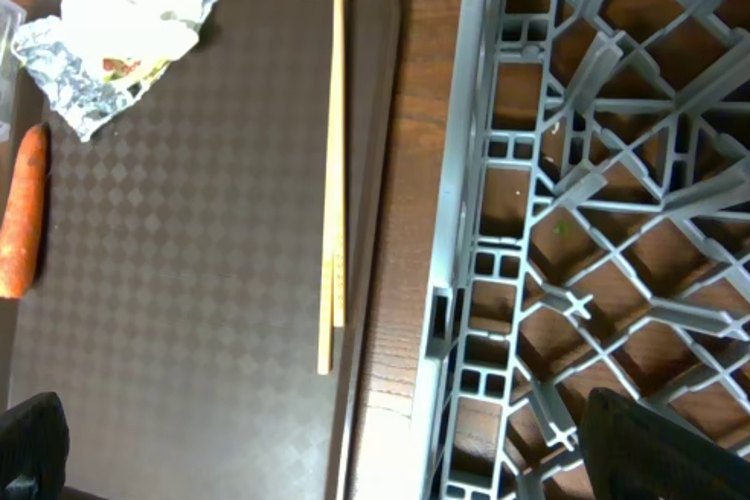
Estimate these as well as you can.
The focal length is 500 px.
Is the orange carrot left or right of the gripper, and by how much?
Maybe 0.236 m to the left.

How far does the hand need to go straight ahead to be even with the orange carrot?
0.264 m or so.

